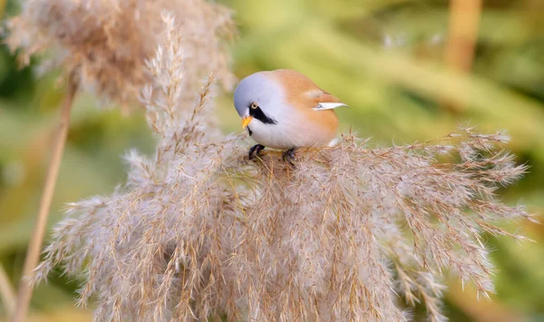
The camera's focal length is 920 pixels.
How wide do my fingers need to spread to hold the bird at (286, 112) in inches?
2.1 inches.
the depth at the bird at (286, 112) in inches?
24.3 inches.
